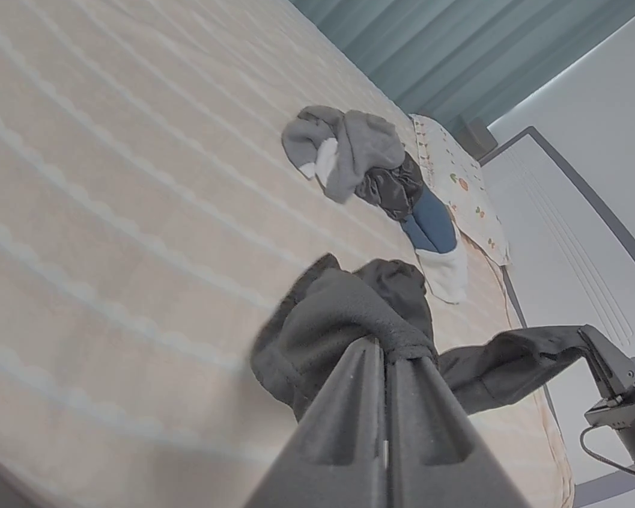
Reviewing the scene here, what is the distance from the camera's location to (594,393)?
58.1 cm

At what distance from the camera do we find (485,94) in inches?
55.68

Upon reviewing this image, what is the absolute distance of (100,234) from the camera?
260 millimetres

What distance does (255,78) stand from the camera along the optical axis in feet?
1.792

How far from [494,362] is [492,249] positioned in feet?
2.788

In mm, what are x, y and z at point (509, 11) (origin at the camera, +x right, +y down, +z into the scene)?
(933, -1194, 1048)

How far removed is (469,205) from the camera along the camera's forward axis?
899mm

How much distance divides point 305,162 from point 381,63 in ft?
4.150

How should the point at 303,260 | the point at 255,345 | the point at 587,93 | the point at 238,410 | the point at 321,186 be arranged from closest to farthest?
the point at 238,410 → the point at 255,345 → the point at 303,260 → the point at 321,186 → the point at 587,93

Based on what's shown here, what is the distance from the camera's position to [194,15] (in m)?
0.494

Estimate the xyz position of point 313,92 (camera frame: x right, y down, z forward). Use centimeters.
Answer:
(-2.0, -39.6, 70.7)

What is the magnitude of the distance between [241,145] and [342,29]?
51.80 inches

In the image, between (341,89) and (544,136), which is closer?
(341,89)

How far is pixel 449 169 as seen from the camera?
0.920m

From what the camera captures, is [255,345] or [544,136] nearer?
[255,345]

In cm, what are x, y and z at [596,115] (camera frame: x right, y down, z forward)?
(120.2, -55.5, 90.9)

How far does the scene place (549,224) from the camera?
91.1 centimetres

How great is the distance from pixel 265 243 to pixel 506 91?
68.06 inches

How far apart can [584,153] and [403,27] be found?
1.066 m

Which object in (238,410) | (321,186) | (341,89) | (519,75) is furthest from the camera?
(519,75)

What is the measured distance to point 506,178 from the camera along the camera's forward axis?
118.4 centimetres

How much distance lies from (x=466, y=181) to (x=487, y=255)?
0.272 m

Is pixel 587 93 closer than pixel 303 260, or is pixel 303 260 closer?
pixel 303 260
